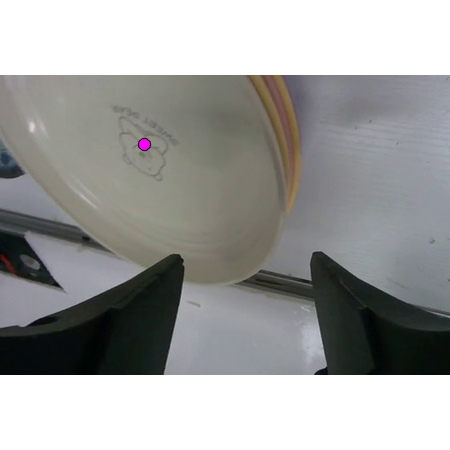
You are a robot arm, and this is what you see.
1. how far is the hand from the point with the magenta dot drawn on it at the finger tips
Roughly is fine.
about 103 mm
